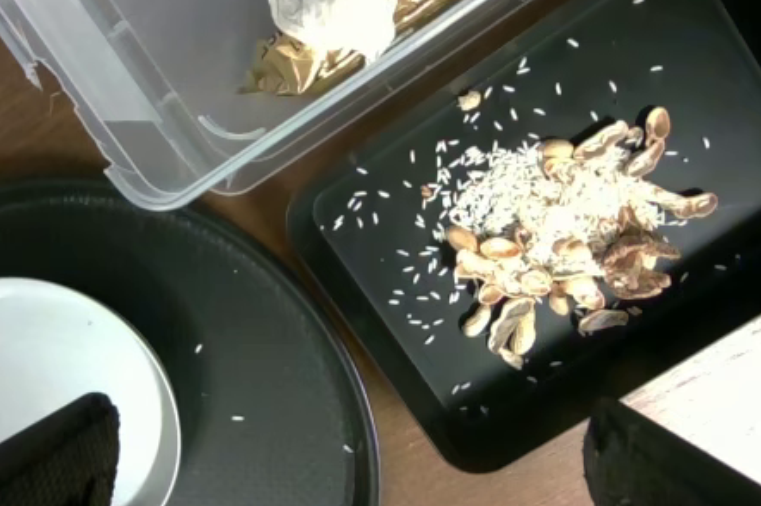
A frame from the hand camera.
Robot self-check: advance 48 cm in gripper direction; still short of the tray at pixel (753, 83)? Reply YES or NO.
NO
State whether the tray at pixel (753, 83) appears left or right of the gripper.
From what I can see, right.
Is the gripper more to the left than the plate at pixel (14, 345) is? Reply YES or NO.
NO
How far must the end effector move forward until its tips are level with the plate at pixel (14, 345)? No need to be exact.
0.21 m or so.
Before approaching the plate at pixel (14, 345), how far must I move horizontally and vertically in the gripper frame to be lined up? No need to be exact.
It's 0.21 m left and 0.14 m down in the gripper's frame.
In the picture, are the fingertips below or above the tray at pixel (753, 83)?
The fingertips appear below the tray at pixel (753, 83) in the picture.
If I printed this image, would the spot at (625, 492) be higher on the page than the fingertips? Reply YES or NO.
NO.
